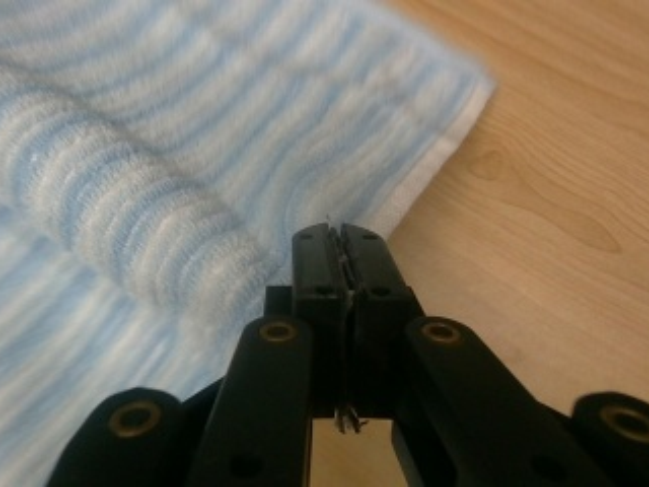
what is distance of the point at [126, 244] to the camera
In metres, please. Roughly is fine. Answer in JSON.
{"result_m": 0.14}
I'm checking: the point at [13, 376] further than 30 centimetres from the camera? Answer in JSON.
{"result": false}
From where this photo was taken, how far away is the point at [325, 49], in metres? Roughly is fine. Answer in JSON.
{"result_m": 0.18}
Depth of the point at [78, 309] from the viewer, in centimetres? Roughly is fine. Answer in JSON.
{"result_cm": 15}
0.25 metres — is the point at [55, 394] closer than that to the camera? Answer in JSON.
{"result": true}
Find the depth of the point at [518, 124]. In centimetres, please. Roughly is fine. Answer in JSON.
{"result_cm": 19}
